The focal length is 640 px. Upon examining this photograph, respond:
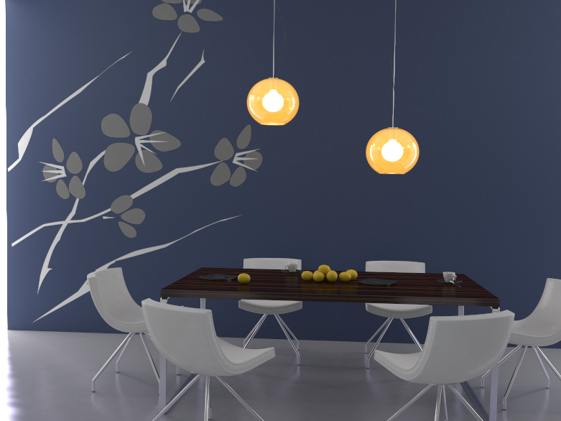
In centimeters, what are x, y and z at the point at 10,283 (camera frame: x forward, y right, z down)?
(622, -262, 71)

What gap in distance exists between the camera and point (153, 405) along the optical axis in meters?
4.12

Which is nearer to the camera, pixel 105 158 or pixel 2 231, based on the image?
pixel 105 158

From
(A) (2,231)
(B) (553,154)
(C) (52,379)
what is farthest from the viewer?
(A) (2,231)

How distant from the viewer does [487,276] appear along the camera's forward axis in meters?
5.76

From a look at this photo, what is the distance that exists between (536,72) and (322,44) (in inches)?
75.8

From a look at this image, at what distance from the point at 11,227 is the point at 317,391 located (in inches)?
139

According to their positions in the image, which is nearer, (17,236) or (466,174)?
(466,174)

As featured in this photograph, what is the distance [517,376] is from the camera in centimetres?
483

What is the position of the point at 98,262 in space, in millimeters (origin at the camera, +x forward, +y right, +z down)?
(6124, -1744, 499)

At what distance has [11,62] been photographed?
20.2 ft

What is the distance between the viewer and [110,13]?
603 centimetres

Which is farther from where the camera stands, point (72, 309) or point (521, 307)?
point (72, 309)

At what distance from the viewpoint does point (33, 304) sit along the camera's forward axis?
6204 mm

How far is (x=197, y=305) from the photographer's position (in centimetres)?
604

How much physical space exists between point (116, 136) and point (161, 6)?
1.29 metres

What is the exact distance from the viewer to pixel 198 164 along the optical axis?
19.7ft

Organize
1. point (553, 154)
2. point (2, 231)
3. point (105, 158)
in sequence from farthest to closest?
point (2, 231) → point (105, 158) → point (553, 154)

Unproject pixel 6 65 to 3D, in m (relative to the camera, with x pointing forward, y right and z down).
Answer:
(6.15, -2.61, -1.38)

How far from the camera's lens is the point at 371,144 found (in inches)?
167

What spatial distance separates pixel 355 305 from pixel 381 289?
1.89 m

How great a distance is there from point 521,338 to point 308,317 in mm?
2291

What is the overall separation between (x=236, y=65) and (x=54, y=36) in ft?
5.79
